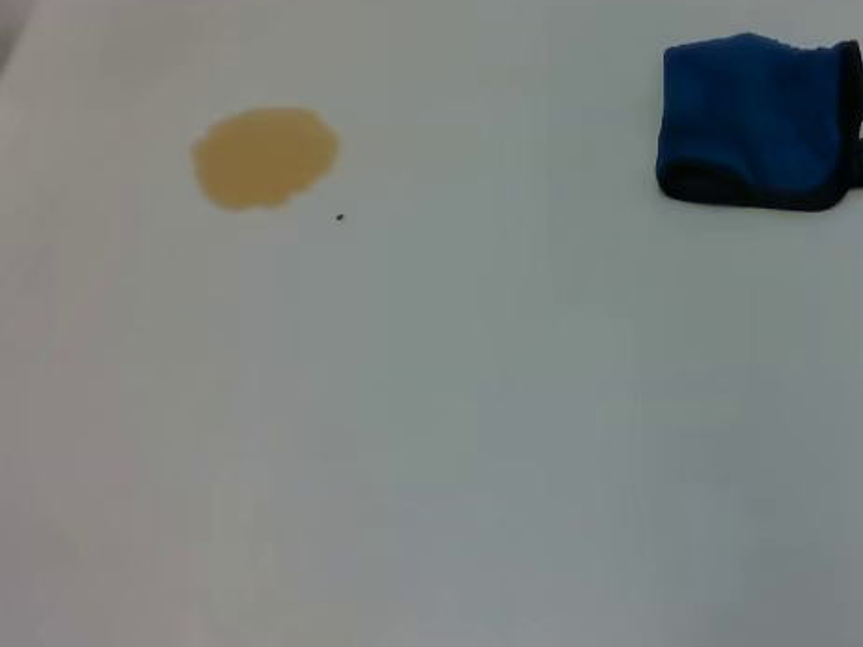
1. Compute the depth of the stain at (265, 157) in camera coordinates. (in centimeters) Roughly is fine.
62 centimeters
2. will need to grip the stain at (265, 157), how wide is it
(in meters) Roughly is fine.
0.08 meters
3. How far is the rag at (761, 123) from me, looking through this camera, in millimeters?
612 millimeters
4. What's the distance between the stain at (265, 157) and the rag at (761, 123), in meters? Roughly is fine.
0.27 meters
